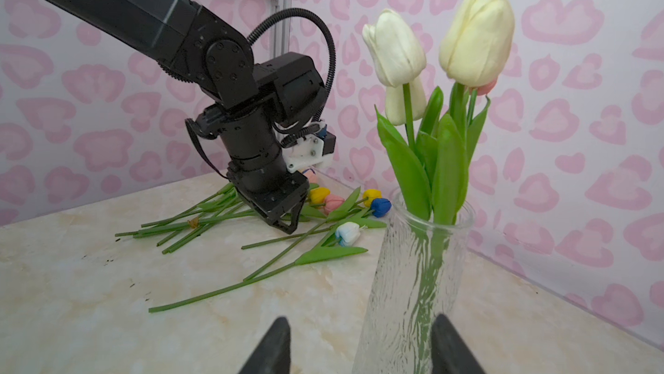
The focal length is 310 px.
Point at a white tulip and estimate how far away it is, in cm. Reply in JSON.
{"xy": [474, 50], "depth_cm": 16.4}
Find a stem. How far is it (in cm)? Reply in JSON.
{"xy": [165, 307], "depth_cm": 36.2}
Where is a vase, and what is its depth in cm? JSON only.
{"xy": [422, 251], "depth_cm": 23.0}
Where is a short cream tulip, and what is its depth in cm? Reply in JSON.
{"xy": [394, 110], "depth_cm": 23.4}
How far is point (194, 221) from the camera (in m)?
0.494
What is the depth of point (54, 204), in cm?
55.7
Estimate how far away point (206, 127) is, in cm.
31.8
